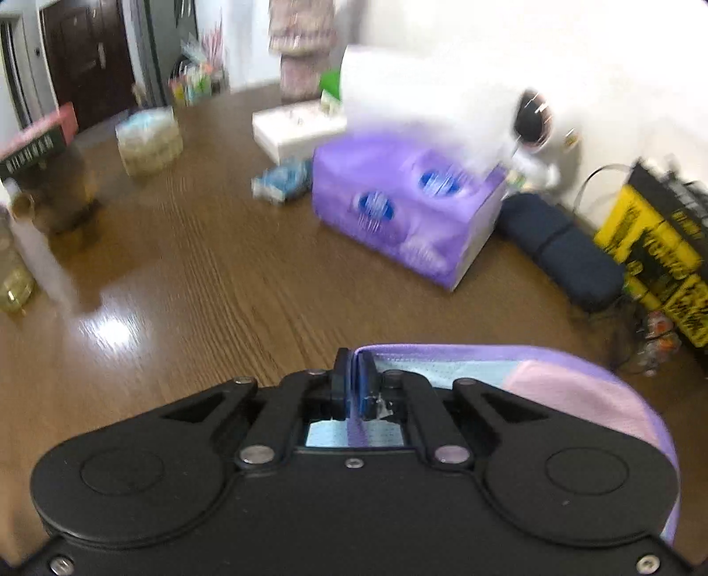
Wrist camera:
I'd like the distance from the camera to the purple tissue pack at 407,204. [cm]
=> 20.8
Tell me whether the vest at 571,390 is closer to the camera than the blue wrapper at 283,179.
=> yes
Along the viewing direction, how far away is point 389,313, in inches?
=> 8.7
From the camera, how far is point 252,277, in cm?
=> 24.0
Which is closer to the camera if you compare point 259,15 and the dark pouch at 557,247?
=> dark pouch at 557,247
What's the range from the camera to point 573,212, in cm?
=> 31.1
